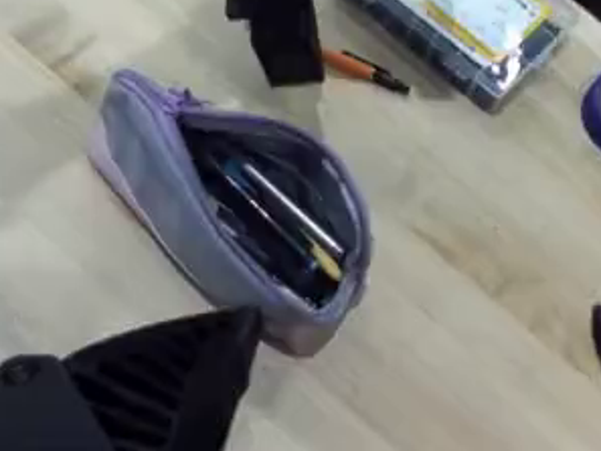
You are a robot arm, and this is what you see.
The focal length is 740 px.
Tell me how far into the scene the spot at (494, 328) sits, measured from the camera.
Options: 192.5 cm | 53.5 cm | 28.2 cm | 101.5 cm
-> 53.5 cm
Does the spot at (502, 164) sit beyond the 30 cm mark from the camera?
Options: No | Yes
-> Yes
I'd like the distance from the camera to the spot at (415, 189).
Options: 425.6 cm | 112.7 cm | 219.0 cm | 58.0 cm
-> 58.0 cm
From the spot at (502, 164), how far is the spot at (506, 239)?
Options: 1.5 cm | 15.0 cm | 3.2 cm | 6.9 cm
-> 6.9 cm
how far the spot at (496, 265) from the spot at (353, 83)
Options: 19.2 cm | 11.7 cm | 31.5 cm
-> 19.2 cm
How far does the camera sit from the spot at (353, 83)?
Options: 25.4 cm | 61.7 cm | 39.6 cm
-> 61.7 cm
